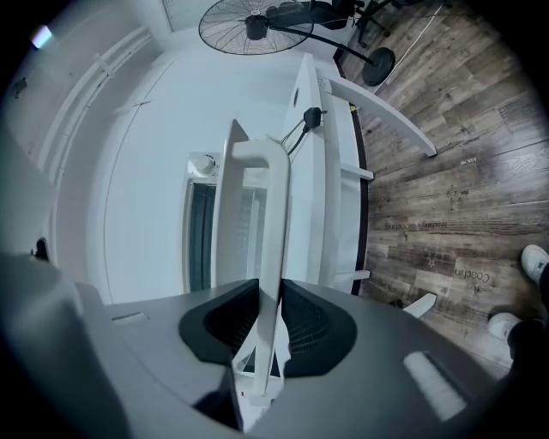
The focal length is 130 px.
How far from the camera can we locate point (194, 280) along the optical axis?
30.7 centimetres

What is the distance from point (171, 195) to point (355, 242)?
1.34 meters

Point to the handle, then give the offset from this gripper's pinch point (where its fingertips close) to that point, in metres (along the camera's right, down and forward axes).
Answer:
(256, 214), offset (-0.036, -0.058, 0.216)

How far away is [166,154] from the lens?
28.88 inches

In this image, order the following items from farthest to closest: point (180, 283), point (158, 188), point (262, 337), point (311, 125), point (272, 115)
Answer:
point (272, 115) → point (158, 188) → point (180, 283) → point (311, 125) → point (262, 337)

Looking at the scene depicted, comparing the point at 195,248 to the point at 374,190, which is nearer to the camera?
the point at 195,248

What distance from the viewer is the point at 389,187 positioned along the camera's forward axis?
717mm

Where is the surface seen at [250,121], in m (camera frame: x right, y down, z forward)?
(-0.177, -0.703, 0.822)

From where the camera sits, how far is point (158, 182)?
71.8 cm

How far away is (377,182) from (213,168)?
1.09 m

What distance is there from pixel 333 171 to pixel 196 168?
309 millimetres

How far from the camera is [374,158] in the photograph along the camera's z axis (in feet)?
2.77

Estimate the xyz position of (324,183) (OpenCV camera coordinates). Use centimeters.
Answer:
(8.1, -5.4, 19.8)

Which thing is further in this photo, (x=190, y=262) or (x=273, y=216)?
(x=190, y=262)

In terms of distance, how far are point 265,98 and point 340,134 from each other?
68.9 cm

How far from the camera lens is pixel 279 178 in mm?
98

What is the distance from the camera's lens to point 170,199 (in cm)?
72.6

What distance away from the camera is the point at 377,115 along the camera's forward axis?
2.461 ft
